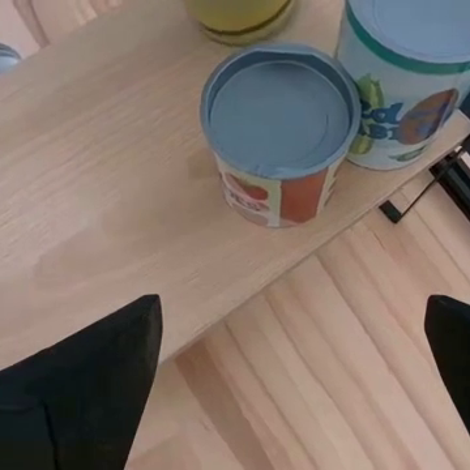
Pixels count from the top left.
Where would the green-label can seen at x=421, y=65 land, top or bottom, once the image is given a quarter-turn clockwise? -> Bottom.
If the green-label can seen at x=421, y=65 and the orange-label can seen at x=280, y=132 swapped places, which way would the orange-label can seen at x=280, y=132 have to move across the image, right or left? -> Right.
